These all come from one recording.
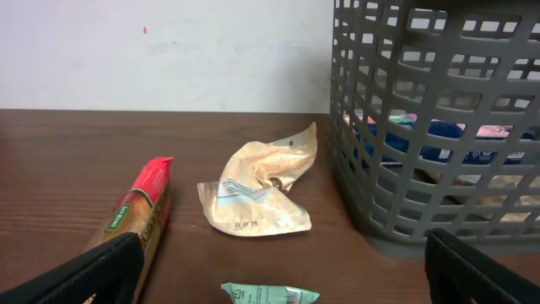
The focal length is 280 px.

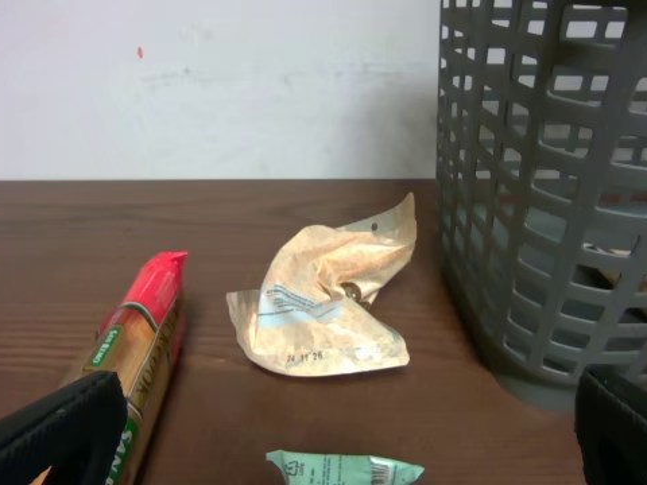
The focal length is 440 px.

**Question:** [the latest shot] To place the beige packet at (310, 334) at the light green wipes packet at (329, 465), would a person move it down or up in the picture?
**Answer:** down

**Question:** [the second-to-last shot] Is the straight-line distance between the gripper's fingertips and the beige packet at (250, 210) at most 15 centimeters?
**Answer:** no

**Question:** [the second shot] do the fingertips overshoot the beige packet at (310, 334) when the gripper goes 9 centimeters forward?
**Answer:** no

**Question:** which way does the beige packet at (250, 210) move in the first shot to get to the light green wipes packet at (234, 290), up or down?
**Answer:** down

